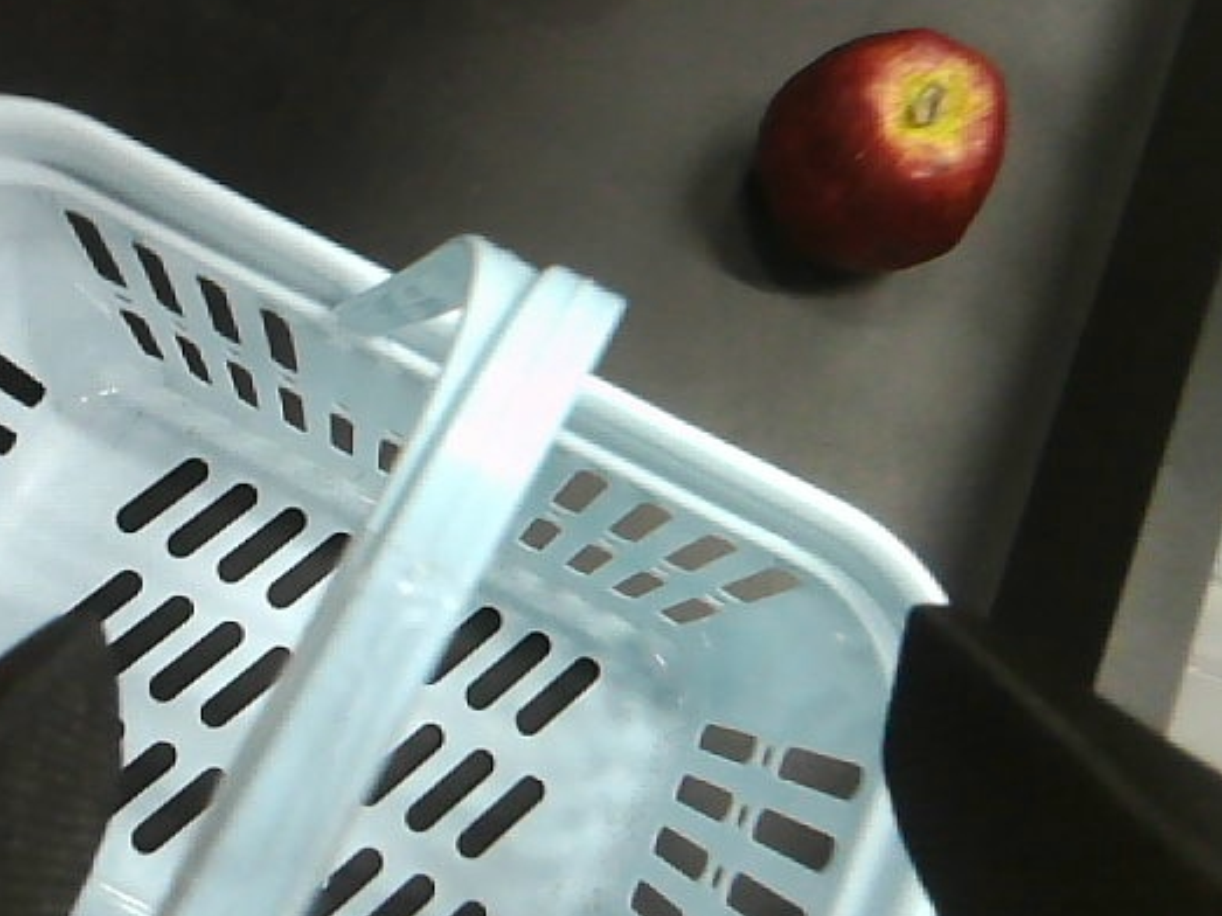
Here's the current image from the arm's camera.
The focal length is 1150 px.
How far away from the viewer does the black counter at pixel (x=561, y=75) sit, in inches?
Around 17.0 in.
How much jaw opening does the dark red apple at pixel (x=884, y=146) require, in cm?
Something like 7.6 cm.
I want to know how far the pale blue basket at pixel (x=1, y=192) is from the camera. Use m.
I'd estimate 0.260 m.
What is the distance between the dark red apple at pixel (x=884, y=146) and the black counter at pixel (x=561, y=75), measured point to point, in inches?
My estimate is 5.2 in.
